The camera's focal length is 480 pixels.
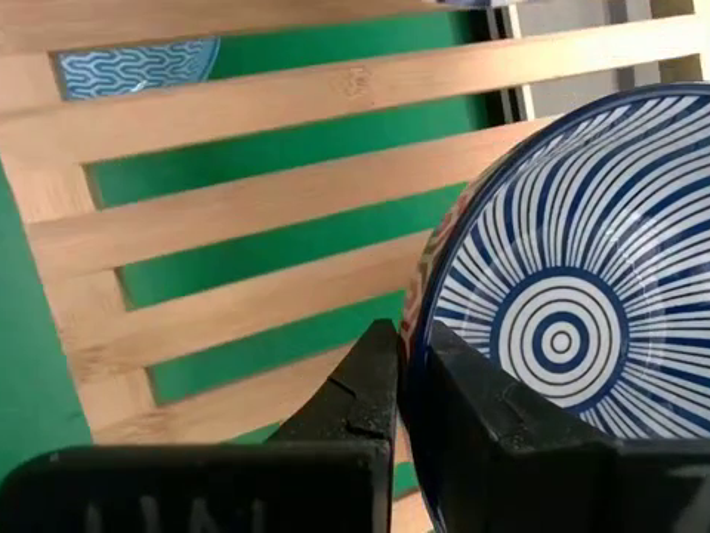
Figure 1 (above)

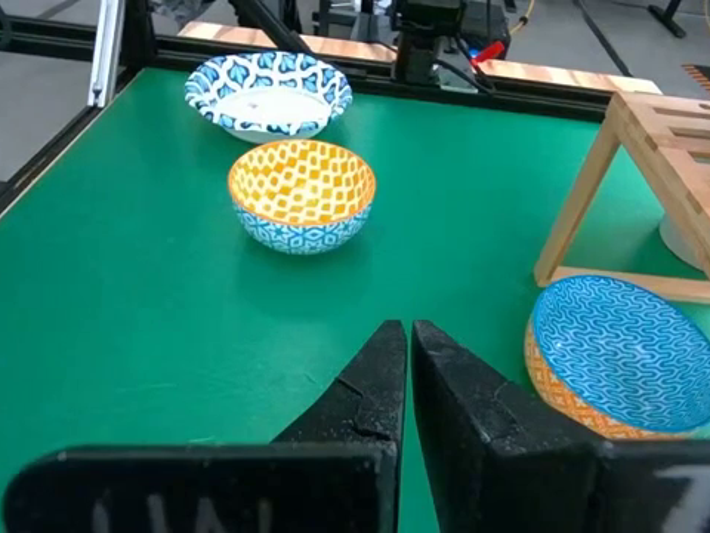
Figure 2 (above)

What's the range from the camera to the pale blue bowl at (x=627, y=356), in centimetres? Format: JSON {"value_cm": 33.0}
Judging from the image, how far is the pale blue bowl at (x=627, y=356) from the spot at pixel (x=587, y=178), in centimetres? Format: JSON {"value_cm": 12.9}
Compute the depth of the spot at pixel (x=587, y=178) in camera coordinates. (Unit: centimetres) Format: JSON {"value_cm": 34.1}
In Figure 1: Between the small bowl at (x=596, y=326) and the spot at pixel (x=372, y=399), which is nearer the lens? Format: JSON {"value": "spot at pixel (x=372, y=399)"}
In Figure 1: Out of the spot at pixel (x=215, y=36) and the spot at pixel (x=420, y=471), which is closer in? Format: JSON {"value": "spot at pixel (x=420, y=471)"}
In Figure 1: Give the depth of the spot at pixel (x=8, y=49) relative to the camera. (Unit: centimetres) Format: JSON {"value_cm": 11.7}
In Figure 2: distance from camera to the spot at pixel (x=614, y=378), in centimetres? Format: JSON {"value_cm": 31.9}
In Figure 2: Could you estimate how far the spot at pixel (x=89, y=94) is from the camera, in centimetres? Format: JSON {"value_cm": 57.0}
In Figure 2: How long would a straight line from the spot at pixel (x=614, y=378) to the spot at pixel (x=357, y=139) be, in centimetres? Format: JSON {"value_cm": 37.6}
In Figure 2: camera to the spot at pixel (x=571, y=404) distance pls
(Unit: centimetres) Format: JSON {"value_cm": 27.0}
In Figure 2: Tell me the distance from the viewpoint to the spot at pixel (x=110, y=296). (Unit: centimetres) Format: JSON {"value_cm": 36.6}
